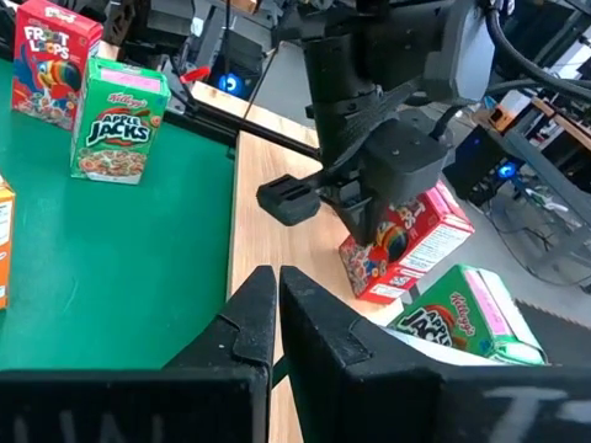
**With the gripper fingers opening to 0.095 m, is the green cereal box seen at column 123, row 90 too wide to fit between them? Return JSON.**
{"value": false}

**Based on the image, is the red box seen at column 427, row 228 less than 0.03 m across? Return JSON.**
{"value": false}

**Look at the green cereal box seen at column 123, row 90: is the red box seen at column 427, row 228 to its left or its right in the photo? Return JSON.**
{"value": "right"}

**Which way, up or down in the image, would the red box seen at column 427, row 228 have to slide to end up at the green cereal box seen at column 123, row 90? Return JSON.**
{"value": "up"}

